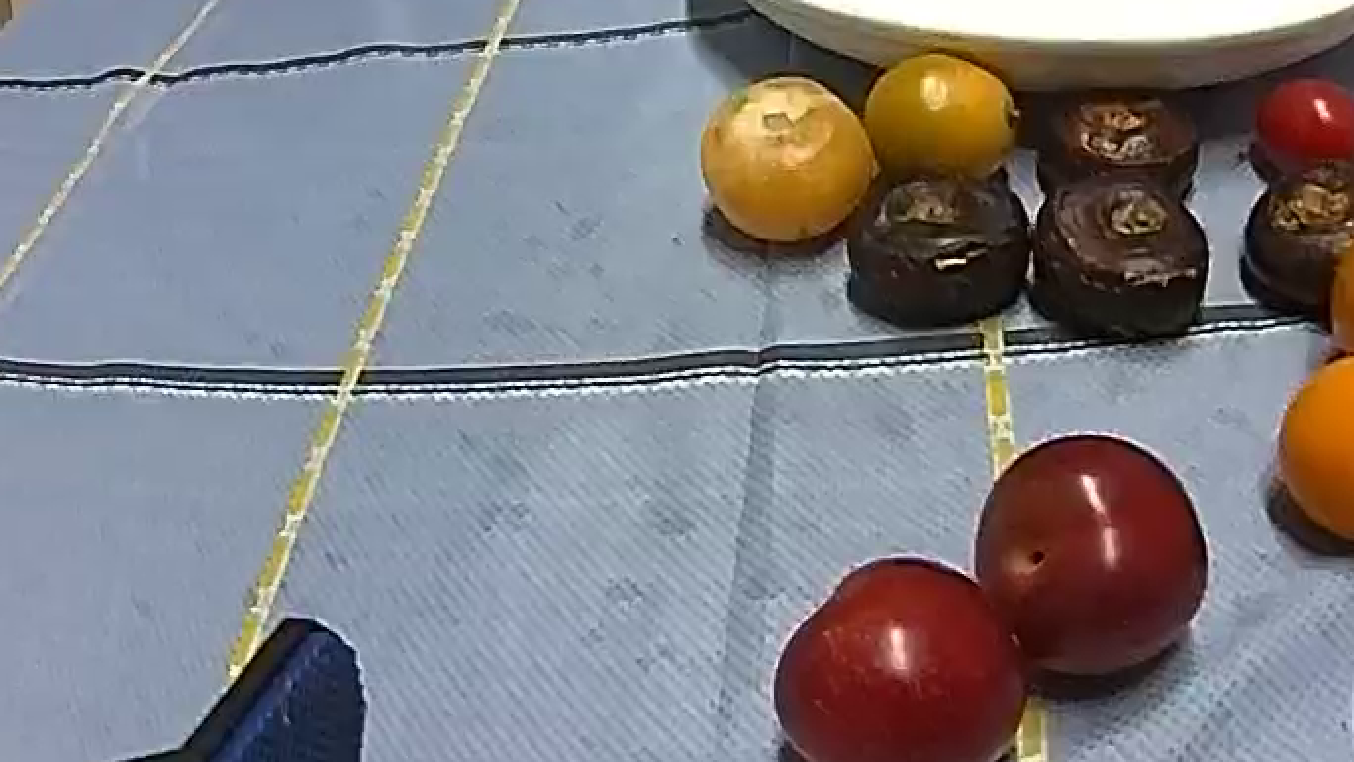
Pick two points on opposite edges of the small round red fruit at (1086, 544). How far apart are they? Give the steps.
Real size ≈ 4.1 cm
Edge pixels: (1027, 451), (1157, 654)
Apparent size = sqrt((1157 - 1027)^2 + (654 - 451)^2) = 241 px
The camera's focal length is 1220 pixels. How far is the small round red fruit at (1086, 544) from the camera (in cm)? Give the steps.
Depth = focal length * real size / apparent size = 1220 * 4.1 / 241 = 20.8 cm
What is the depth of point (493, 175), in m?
0.345
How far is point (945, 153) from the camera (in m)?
0.297
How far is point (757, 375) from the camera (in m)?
0.274
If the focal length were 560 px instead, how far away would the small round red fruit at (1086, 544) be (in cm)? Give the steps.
Depth = focal length * real size / apparent size = 560 * 4.1 / 241 = 9.5 cm
